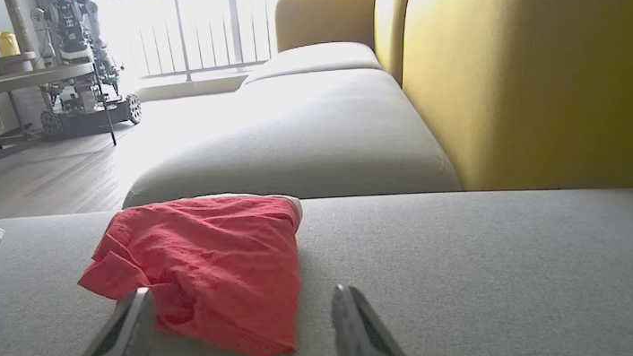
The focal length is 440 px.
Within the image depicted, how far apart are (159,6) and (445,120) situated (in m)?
3.749

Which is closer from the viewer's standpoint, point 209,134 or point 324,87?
point 209,134

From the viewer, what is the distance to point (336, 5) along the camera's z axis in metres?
2.857

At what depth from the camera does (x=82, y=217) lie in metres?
0.543

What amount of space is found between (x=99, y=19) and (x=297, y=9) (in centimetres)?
131.0

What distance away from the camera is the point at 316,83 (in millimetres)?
1443

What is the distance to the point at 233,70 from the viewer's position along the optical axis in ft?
13.538

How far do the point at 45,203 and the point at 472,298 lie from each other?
1892 mm

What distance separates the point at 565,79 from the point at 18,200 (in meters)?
2.018

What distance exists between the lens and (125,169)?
2118 mm

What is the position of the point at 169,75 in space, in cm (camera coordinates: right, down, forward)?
(-135.9, -94.8, 418.3)

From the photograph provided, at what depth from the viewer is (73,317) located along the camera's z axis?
31.0 centimetres

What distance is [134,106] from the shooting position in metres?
3.180

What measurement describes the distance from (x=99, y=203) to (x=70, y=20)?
5.549 feet

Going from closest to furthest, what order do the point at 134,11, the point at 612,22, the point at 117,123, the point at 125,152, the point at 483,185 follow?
the point at 612,22, the point at 483,185, the point at 125,152, the point at 117,123, the point at 134,11

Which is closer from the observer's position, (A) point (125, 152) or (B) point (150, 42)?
(A) point (125, 152)

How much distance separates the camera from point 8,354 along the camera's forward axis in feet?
0.901

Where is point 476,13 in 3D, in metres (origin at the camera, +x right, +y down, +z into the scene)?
(0.233, -0.240, 0.768)

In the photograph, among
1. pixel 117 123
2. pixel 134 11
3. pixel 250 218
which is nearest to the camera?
pixel 250 218

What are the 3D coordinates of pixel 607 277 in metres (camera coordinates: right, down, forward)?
(0.202, 0.071, 0.339)

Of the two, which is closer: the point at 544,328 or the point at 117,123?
the point at 544,328

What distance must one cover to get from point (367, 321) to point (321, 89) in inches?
49.84

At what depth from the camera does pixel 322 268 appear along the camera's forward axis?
35.9cm
